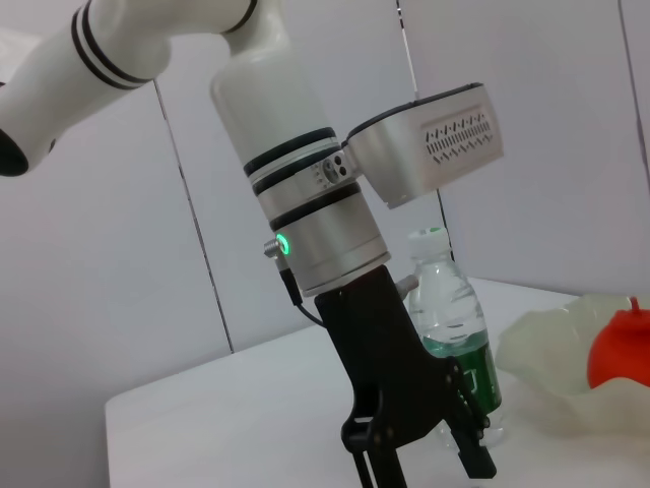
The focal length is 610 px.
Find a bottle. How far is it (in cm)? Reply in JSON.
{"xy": [445, 310], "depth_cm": 48.1}
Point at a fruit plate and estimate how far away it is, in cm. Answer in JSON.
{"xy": [544, 348], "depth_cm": 57.9}
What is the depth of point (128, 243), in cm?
87.6
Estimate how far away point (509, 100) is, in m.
0.83
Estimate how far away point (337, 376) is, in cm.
72.9
